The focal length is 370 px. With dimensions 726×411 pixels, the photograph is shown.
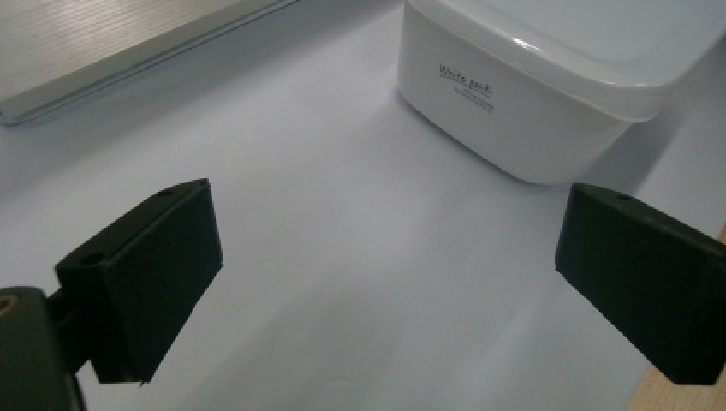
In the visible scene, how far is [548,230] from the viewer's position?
16.1 cm

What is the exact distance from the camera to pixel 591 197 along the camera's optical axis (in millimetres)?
85

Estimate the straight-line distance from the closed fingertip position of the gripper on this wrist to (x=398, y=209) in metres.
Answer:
0.06

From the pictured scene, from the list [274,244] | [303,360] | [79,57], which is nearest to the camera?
[303,360]

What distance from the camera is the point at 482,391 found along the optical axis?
12.5 cm

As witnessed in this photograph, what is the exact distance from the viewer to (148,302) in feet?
0.23

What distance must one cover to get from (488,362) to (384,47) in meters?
0.18

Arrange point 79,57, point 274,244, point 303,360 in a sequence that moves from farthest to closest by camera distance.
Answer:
point 79,57
point 274,244
point 303,360

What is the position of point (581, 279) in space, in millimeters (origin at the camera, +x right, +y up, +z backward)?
(53, -18, -90)

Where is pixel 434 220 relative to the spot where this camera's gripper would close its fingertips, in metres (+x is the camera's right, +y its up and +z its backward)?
(0.026, -0.011, -0.053)

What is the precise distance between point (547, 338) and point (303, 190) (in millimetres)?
113

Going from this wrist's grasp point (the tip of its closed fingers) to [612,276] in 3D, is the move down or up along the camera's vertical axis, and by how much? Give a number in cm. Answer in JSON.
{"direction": "down", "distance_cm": 2.0}

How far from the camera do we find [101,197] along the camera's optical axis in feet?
0.52

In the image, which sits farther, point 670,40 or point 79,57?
point 79,57

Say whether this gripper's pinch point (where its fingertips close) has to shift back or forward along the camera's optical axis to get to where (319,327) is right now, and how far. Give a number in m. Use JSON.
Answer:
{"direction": "forward", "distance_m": 0.026}

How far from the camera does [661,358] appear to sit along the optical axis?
71mm

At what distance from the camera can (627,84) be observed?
0.11m

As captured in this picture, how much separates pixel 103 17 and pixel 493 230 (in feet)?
0.76

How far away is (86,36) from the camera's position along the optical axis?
192 millimetres

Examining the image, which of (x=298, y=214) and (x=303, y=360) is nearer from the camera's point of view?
(x=303, y=360)

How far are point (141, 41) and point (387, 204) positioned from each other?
155mm

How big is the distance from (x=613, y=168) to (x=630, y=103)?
7.8 cm

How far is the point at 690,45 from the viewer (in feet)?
0.42

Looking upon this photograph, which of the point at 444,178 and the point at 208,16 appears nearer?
the point at 444,178

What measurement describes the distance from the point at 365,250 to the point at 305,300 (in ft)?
0.10

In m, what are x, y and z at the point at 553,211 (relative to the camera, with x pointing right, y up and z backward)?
(0.086, -0.003, -0.166)

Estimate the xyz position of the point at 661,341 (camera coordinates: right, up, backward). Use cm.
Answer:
(5.7, -2.6, -7.1)
